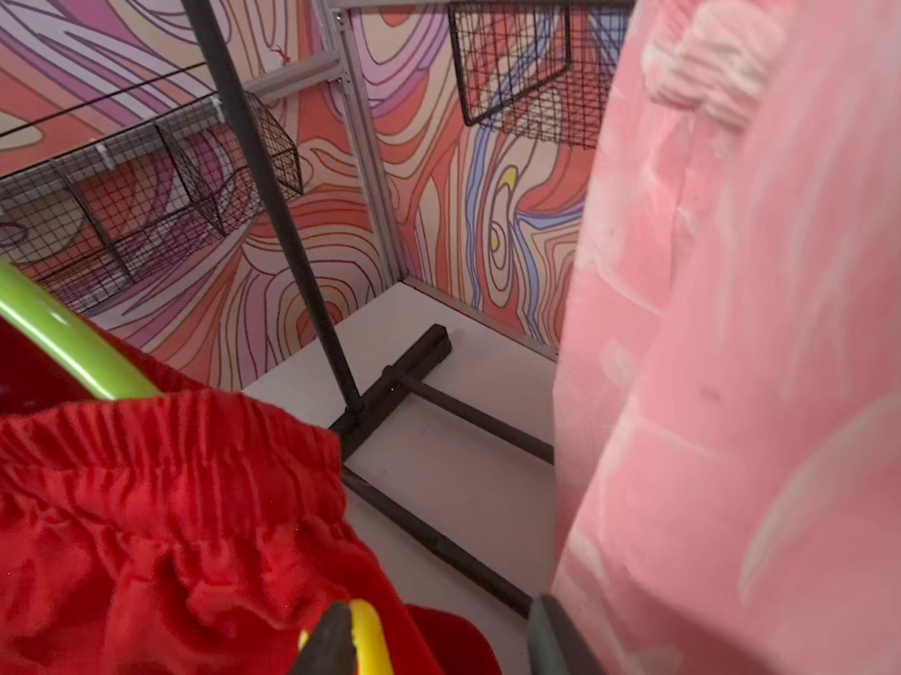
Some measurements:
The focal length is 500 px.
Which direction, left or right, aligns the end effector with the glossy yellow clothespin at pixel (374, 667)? Left.
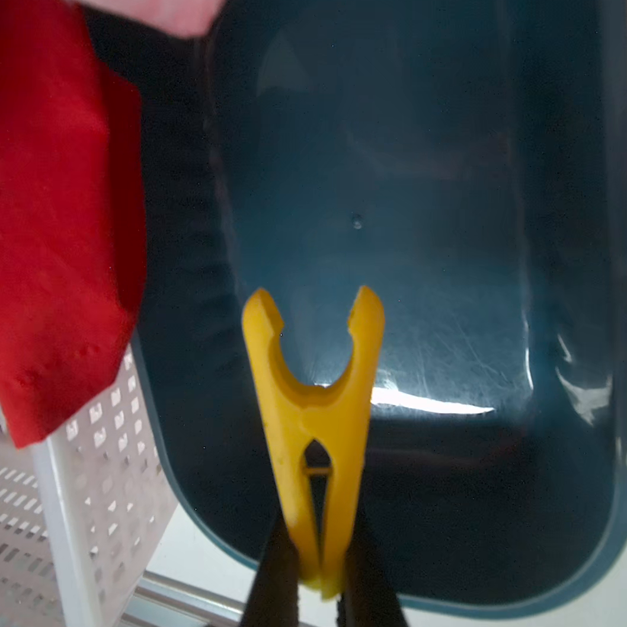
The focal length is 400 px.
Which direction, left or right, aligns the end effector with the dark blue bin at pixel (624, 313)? Right.
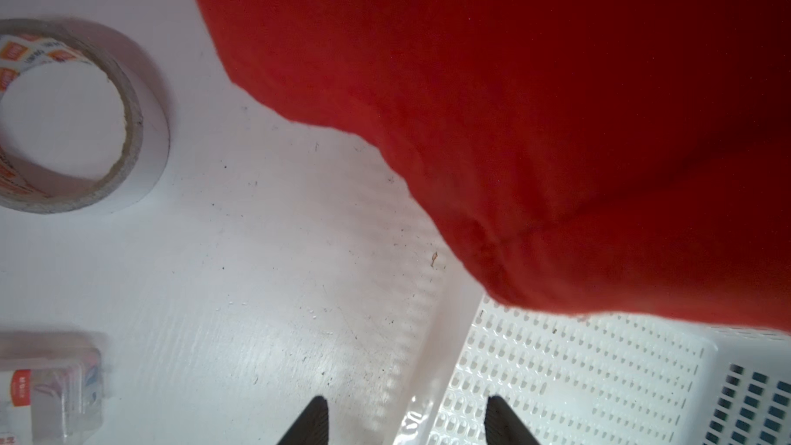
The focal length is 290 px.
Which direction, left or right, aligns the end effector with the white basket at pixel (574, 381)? Right.
